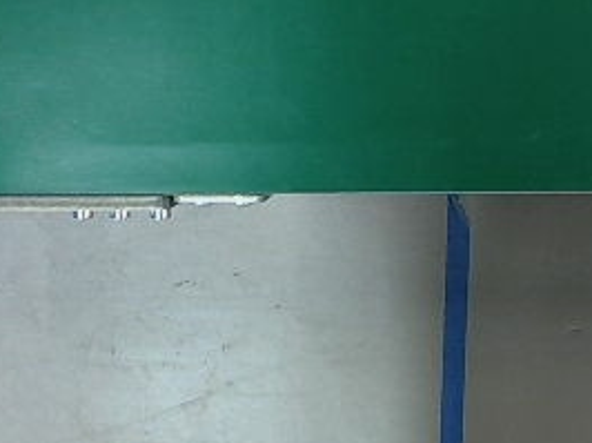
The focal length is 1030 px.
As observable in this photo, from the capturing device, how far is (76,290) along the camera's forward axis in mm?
457

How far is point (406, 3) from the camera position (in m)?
0.359

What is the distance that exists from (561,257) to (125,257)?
0.188 m

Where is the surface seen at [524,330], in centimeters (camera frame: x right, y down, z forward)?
(9.9, 4.7, 44.1)

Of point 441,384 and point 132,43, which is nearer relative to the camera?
point 132,43

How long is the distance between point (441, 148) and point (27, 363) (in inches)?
8.49

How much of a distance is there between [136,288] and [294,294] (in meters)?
0.069

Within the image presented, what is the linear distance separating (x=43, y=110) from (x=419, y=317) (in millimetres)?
178

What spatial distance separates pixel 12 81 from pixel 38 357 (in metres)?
0.141

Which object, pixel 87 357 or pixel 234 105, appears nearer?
pixel 234 105

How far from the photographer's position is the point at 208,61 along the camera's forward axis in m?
0.368

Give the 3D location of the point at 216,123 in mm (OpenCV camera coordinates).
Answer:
(-28, -34, 370)

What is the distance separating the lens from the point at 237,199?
374 millimetres

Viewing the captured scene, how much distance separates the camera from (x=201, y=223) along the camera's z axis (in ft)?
1.467

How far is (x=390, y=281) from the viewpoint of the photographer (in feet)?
1.455

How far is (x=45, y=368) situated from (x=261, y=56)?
0.605 ft

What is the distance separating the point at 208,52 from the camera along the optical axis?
1.205ft

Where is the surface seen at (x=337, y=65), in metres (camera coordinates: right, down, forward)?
(0.015, -0.054, 0.364)

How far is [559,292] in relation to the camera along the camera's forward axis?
1.435ft

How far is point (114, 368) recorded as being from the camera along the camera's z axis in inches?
18.12
